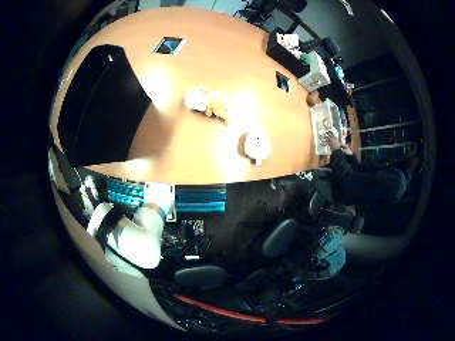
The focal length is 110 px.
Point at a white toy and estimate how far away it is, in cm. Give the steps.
Location: (258, 147)
Edge pixels: (246, 134), (267, 155)
Span in the image = √((267 - 246)² + (155 - 134)²) = 30 px
Real span ≈ 12.5 cm
Depth = focal length × real span / span in the image = 110 × 12.5 / 30 = 45.8 cm
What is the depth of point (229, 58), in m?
0.510
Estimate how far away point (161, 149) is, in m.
0.354
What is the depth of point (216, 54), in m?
0.478
